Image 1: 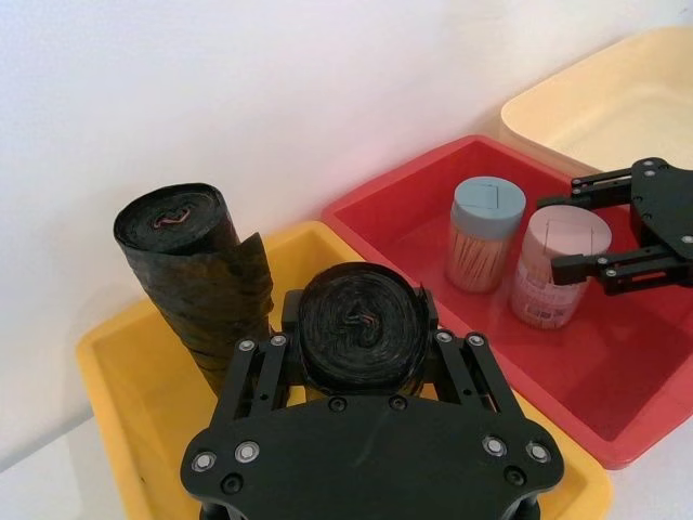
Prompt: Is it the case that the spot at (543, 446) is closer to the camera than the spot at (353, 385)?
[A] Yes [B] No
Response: A

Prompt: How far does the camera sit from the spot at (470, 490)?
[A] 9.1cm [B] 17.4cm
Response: A

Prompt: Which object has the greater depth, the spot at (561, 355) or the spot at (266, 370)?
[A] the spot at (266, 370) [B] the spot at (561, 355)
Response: B

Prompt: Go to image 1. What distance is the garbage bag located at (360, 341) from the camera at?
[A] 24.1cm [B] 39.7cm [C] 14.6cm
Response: C

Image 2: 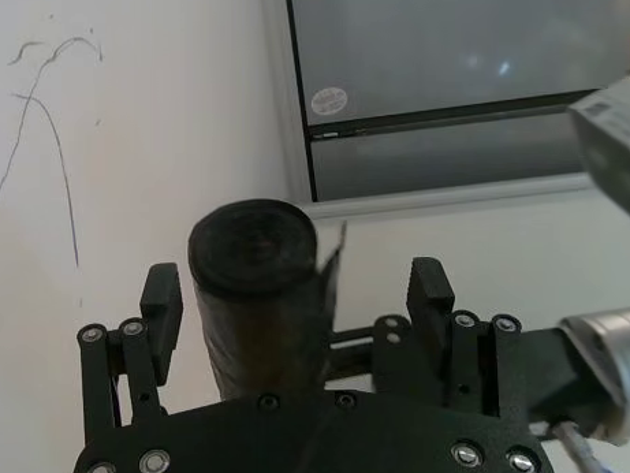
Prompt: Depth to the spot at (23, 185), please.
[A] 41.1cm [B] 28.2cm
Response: B

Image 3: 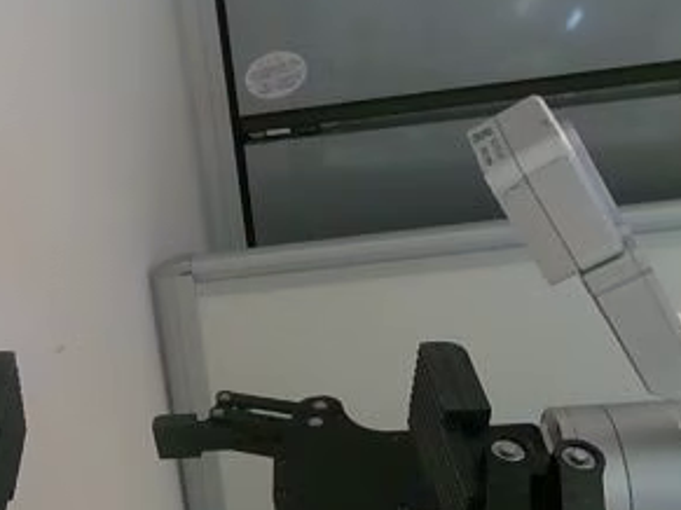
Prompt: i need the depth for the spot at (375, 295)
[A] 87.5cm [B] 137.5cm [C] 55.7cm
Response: A

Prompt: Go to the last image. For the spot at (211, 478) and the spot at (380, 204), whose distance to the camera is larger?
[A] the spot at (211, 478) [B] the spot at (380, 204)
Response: B

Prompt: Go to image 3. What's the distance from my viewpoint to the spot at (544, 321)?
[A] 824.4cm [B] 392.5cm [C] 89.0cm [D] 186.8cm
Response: C

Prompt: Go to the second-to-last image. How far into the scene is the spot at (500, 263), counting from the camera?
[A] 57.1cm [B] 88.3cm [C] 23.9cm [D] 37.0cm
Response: B

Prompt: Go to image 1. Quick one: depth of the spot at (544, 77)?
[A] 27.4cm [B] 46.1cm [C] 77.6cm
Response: B

